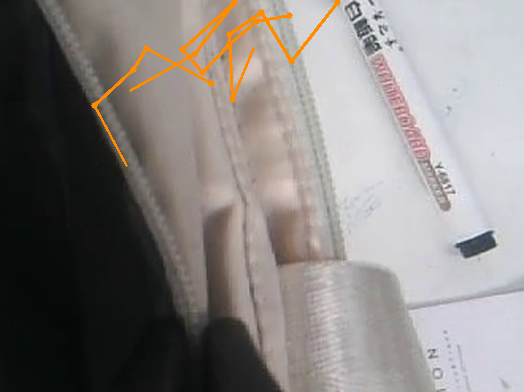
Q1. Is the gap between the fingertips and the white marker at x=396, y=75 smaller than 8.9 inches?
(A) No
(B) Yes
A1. (B)

